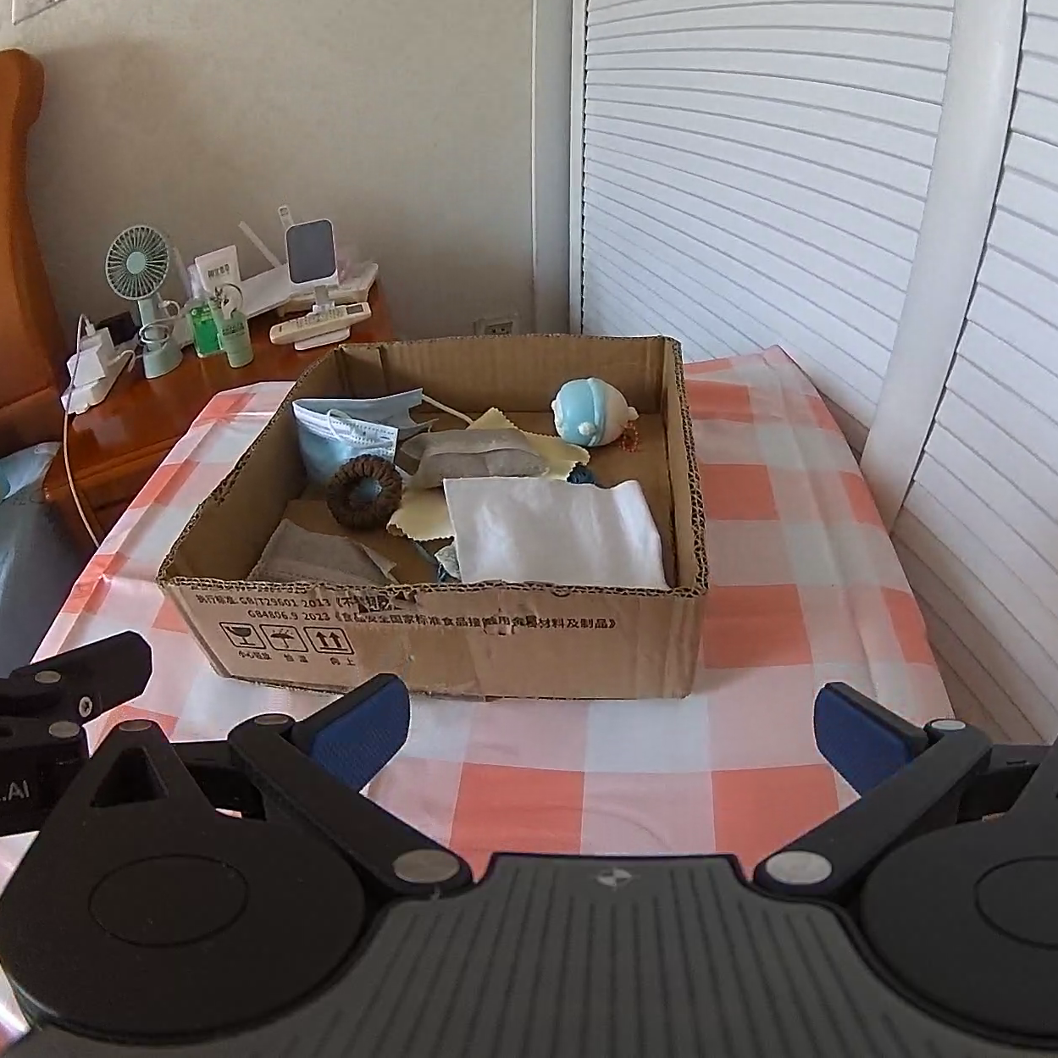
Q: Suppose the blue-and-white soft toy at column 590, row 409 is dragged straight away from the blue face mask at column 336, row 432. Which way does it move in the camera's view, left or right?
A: right
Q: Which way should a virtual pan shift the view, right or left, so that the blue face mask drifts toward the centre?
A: left
